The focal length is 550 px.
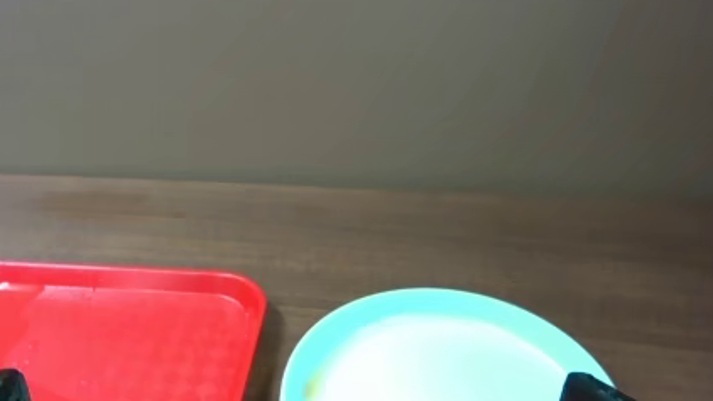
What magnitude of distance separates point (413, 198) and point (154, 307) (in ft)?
1.011

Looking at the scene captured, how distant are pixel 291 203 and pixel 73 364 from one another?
0.952 feet

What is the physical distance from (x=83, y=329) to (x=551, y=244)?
1.351 feet

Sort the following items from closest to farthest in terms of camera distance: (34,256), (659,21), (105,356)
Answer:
(105,356) → (34,256) → (659,21)

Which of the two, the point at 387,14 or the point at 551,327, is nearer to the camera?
the point at 551,327

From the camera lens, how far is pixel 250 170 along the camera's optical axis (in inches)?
25.44

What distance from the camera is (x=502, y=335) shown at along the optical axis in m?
0.381

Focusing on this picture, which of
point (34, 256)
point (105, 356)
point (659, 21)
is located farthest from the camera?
point (659, 21)

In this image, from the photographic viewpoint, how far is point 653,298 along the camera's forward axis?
458 mm

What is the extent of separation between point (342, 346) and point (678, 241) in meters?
0.361

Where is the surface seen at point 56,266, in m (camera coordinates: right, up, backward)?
(-0.251, -0.055, -0.433)

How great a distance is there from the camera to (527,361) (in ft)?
1.203

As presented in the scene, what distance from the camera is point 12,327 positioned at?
383 millimetres

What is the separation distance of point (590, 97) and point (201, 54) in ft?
1.360

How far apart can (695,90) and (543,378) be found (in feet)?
1.281

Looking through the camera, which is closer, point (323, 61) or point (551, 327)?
point (551, 327)

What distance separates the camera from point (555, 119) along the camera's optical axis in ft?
1.988

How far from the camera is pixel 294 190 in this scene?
626 millimetres

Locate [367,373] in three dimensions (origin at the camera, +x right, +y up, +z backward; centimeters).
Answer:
(0.6, -10.9, -35.2)

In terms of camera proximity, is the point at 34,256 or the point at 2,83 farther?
the point at 2,83

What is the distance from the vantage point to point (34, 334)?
1.242 ft

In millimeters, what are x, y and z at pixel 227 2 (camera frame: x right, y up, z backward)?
(-137, 209, -565)

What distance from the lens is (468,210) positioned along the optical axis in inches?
23.28
